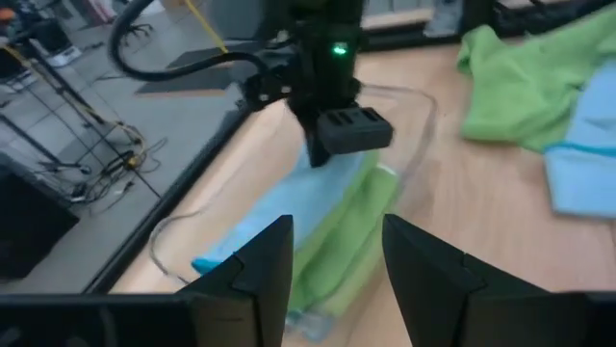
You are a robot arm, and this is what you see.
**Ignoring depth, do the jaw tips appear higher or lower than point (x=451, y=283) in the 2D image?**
higher

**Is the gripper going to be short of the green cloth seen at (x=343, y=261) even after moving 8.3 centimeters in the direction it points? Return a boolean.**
true

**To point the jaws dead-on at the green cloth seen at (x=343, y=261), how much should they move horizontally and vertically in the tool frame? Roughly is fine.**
right 2 centimeters and down 10 centimeters

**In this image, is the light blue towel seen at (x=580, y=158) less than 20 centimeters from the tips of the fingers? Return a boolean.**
false

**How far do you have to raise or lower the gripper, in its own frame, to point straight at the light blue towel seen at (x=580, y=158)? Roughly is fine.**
down 3 centimeters

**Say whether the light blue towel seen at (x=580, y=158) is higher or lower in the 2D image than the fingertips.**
higher

